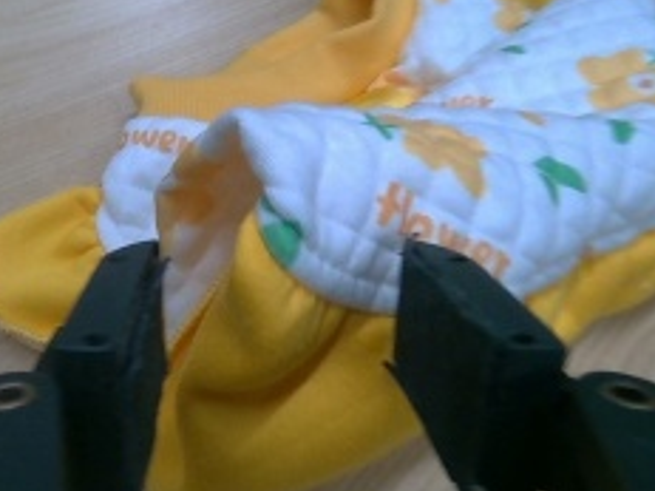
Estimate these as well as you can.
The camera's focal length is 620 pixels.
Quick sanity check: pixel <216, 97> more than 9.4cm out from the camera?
Yes.
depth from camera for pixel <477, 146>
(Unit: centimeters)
12.7cm.
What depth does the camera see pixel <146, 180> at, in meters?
0.165m.
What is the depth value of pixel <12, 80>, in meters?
0.195m.
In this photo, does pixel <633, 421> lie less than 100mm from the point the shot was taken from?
Yes.
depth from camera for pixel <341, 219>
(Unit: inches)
3.9in.
